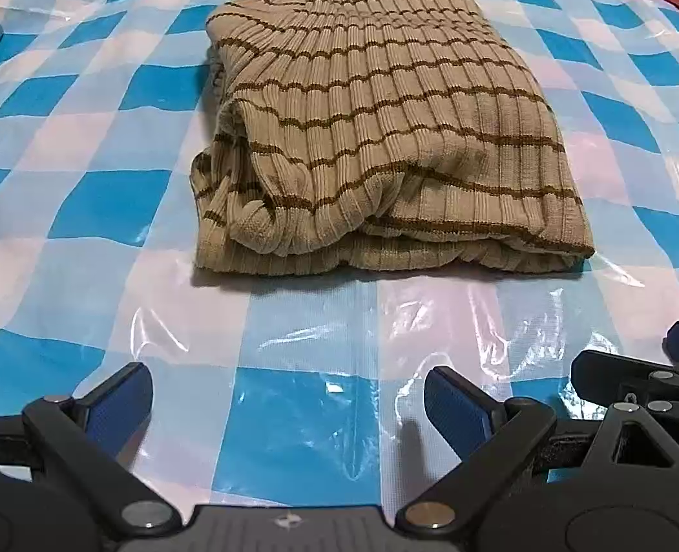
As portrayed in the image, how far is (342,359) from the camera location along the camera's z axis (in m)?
0.190

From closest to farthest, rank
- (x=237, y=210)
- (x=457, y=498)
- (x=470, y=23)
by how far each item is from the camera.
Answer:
(x=457, y=498) → (x=237, y=210) → (x=470, y=23)

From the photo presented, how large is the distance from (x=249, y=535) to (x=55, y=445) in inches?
1.64

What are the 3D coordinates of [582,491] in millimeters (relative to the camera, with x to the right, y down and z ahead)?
(39, 33, 64)

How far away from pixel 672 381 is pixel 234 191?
186 millimetres

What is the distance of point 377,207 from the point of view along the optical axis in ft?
0.641

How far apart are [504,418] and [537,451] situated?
19 millimetres

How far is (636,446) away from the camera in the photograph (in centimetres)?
8.4

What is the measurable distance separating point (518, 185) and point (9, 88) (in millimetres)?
383

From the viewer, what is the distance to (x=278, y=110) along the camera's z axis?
8.72 inches

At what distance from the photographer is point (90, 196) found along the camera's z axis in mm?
236

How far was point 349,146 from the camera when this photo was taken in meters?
0.215

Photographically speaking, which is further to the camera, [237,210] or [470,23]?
[470,23]

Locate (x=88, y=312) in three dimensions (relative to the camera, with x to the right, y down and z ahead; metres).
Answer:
(-0.109, 0.017, 0.191)

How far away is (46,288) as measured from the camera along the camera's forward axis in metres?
0.197

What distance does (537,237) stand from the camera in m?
0.208

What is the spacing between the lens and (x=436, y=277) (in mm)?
218

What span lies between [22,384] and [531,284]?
22.5cm

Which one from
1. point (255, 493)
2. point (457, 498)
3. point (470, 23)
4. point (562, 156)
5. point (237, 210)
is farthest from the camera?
point (470, 23)

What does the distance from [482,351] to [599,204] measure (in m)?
0.133

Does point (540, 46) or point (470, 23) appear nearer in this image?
point (470, 23)

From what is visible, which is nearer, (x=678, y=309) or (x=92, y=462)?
(x=92, y=462)

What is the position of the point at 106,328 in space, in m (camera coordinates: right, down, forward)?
(-0.098, 0.023, 0.187)
